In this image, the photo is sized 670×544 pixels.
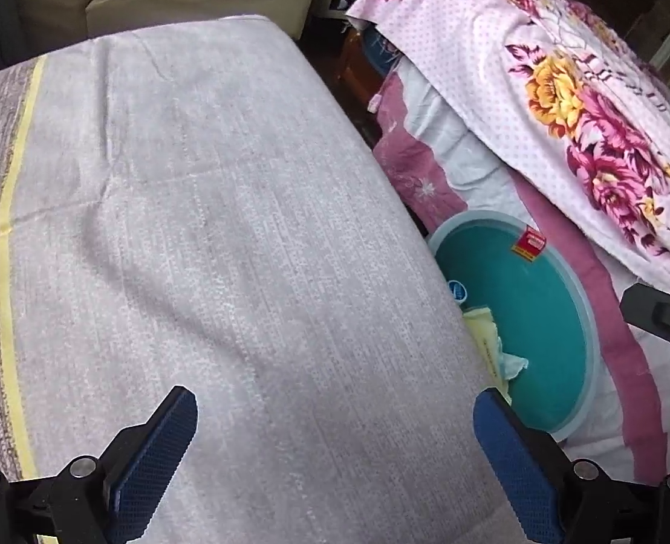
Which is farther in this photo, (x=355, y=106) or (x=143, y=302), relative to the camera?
(x=355, y=106)

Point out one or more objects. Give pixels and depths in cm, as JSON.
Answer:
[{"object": "bedspread", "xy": [221, 262], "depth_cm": 18.8}]

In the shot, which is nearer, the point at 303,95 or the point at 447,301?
the point at 447,301

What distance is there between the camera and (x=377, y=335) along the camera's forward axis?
0.194 metres

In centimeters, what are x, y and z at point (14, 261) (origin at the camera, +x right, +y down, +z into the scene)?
(-18.0, -0.9, 15.2)

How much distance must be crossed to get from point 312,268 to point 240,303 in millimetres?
45

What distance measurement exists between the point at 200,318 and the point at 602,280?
43.8 cm

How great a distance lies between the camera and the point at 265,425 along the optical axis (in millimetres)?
156

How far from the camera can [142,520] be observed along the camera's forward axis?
6.5cm

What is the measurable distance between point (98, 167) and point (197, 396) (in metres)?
0.156

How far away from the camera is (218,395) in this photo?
0.515 feet

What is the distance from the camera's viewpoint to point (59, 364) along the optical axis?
0.140m

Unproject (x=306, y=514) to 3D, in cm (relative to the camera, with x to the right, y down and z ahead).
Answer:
(-1.3, 10.8, 14.1)

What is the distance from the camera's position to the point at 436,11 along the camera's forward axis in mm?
474

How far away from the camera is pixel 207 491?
0.135 metres

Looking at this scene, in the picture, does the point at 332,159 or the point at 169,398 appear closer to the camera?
the point at 169,398

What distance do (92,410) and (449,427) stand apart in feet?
0.590

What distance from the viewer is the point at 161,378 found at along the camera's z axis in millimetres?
153
